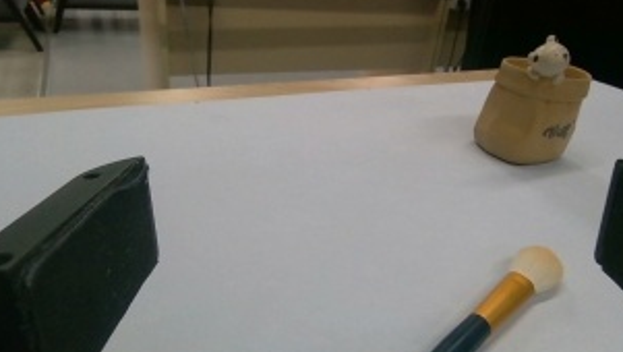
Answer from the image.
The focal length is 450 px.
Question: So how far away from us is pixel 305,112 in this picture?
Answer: approx. 17.5 in

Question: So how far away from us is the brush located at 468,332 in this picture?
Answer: approx. 7.7 in

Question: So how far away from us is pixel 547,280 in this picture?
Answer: approx. 9.2 in

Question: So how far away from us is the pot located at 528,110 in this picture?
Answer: approx. 14.1 in

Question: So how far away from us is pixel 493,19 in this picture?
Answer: approx. 60.2 in

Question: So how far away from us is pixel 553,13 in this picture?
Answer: approx. 51.7 in

